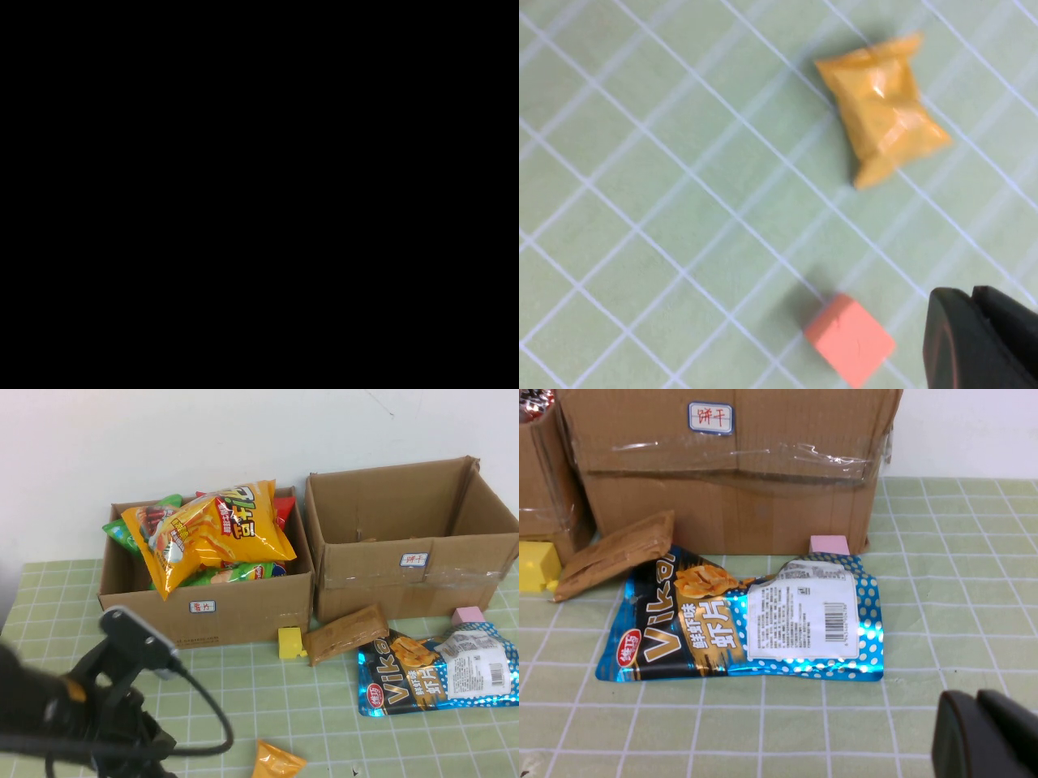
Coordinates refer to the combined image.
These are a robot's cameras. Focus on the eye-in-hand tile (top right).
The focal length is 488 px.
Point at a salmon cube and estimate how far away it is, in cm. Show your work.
Location: (848, 339)
Opposite edges: (822, 312), (878, 367)
Apparent span = sqrt((878 - 822)**2 + (367 - 312)**2) = 78 px
True span ~ 4.5 cm
Depth = focal length * true span / apparent span = 488 * 4.5 / 78 = 28.2 cm
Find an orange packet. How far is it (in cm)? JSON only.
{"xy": [879, 105], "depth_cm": 28.9}
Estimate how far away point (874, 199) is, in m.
0.32
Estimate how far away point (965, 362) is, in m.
0.08
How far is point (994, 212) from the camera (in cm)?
32.4
